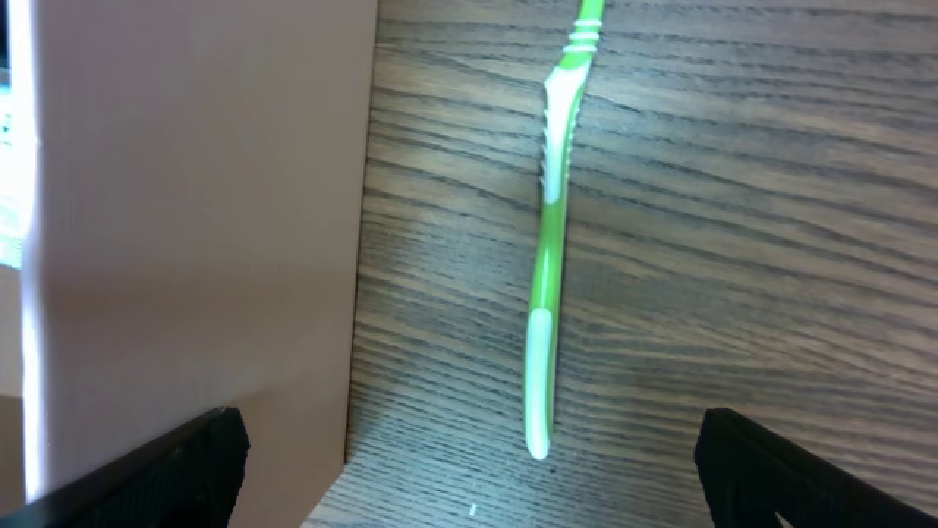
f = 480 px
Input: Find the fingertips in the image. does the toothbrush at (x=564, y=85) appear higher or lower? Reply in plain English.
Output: In the image, the toothbrush at (x=564, y=85) appears higher than the fingertips.
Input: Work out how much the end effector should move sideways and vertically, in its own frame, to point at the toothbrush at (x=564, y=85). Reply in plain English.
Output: The in-plane displacement from the gripper axis to the toothbrush at (x=564, y=85) amounts to 2.8 cm to the right and 6.1 cm up.
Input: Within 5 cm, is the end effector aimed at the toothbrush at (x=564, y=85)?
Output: no
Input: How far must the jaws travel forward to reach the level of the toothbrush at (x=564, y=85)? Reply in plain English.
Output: The remaining forward travel before the fingers are even with the toothbrush at (x=564, y=85) is 6.9 cm.
